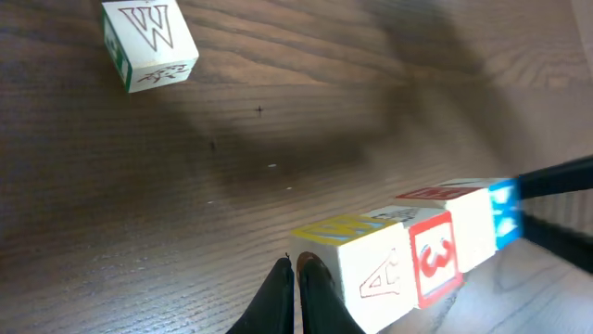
Is it more than 300 mm from the camera to the point at 511,151?
A: Yes
B: No
A
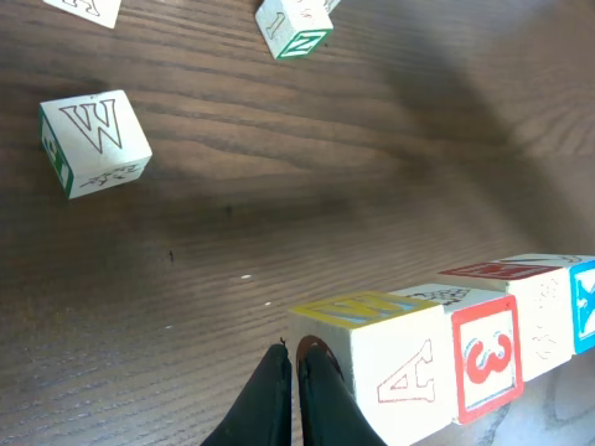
Is it more than 160 mm from the camera to the point at 397,31?
A: No
B: Yes
B
